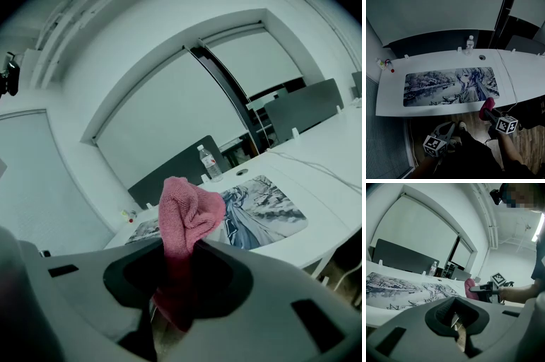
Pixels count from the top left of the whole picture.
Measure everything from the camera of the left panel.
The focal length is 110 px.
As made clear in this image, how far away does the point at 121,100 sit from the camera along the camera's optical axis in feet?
2.541

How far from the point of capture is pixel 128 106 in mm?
785

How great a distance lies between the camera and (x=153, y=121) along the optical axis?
31.34 inches

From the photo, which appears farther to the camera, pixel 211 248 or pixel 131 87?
pixel 131 87

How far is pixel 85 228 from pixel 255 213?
110.3 cm

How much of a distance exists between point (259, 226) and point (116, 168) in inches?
48.80

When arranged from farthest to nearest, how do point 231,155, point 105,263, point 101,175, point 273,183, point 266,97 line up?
point 231,155, point 101,175, point 266,97, point 273,183, point 105,263

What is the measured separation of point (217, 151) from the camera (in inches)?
23.45

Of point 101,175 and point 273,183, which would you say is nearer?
point 273,183

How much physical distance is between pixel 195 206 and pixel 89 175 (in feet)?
3.847

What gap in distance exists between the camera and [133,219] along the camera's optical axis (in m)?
0.877

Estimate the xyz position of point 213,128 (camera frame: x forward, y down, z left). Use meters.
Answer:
(0.726, -0.389, -0.242)

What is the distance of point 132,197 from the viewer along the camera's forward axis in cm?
89.6

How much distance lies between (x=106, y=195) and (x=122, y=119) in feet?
2.439

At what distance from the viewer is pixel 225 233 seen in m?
0.271

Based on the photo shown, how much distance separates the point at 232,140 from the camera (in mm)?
727

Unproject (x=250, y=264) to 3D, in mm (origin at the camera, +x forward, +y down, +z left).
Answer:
(47, 49, -41)

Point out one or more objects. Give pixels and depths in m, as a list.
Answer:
- cloth (188,212): 0.095 m
